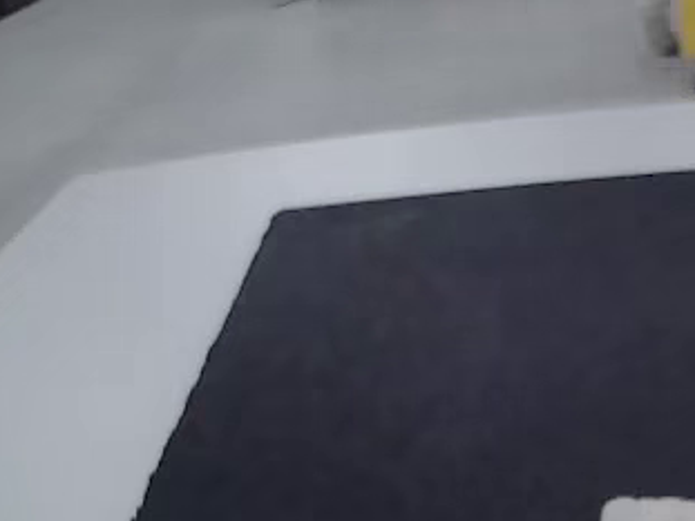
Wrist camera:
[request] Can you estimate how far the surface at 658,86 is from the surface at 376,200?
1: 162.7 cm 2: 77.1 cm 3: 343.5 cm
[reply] 3
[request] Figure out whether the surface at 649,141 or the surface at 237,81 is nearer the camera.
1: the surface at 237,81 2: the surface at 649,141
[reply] 2
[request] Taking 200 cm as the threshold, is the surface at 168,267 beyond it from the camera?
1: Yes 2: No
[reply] 2
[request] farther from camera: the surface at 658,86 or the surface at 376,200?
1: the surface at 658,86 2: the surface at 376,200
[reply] 1
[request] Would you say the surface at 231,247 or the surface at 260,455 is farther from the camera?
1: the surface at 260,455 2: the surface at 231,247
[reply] 2
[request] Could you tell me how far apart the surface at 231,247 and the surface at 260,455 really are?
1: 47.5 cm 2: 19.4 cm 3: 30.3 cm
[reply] 3
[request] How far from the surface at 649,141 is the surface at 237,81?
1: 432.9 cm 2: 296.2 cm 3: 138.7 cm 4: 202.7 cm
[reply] 1
